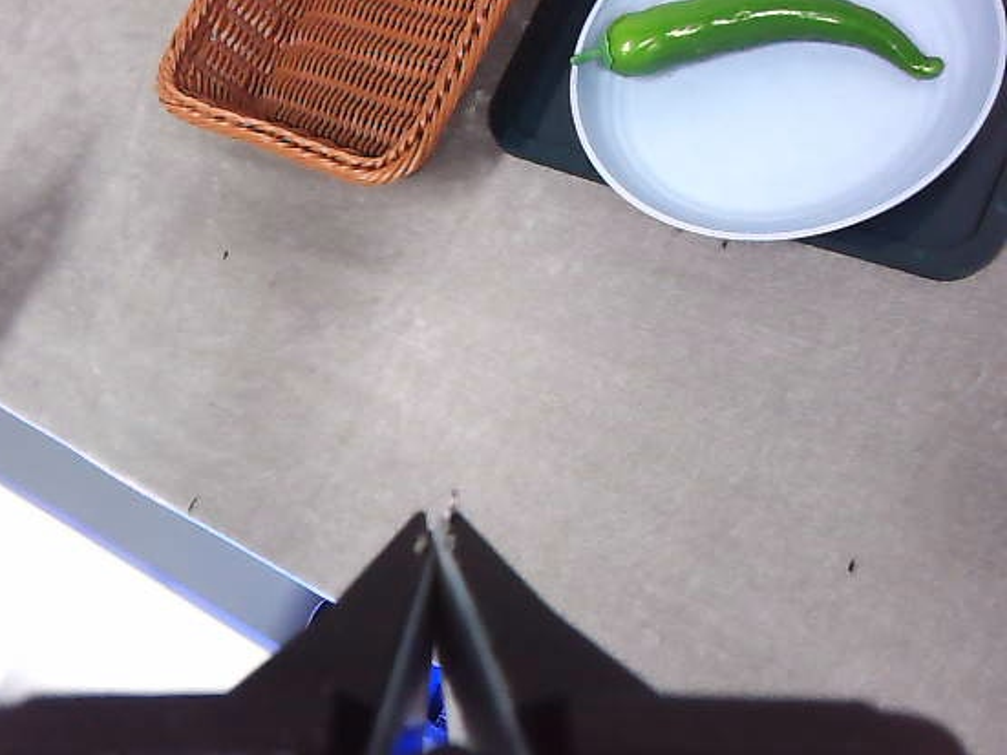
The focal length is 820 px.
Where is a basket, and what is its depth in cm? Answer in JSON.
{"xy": [331, 52], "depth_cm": 52.1}
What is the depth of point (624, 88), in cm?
45.0
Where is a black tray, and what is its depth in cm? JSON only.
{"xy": [947, 231], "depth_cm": 38.2}
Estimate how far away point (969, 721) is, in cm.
33.5
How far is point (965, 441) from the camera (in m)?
0.361
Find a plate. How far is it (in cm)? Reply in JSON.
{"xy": [790, 139], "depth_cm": 41.7}
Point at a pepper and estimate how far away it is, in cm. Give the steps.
Location: (671, 33)
Endpoints: (608, 30), (904, 34)
Apparent span = sqrt((904 - 608)^2 + (34 - 30)^2) = 296 px
Physical span ≈ 14.0 cm
Depth = focal length * physical span / apparent span = 820 * 14.0 / 296 = 38.8 cm
